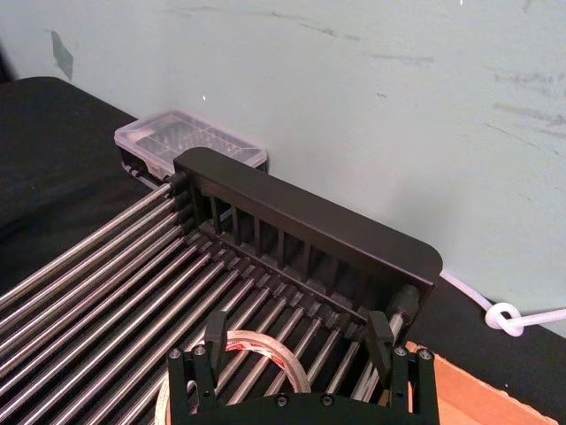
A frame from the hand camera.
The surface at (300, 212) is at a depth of 24 centimeters.
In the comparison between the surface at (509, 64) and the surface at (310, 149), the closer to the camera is the surface at (509, 64).
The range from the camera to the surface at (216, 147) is 37 centimeters.
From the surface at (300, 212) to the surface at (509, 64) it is 15 centimeters.
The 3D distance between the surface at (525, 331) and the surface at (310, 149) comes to 24 centimeters.
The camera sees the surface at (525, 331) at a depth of 28 centimeters.
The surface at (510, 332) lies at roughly 27 centimeters from the camera.
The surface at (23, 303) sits 22 centimeters from the camera.
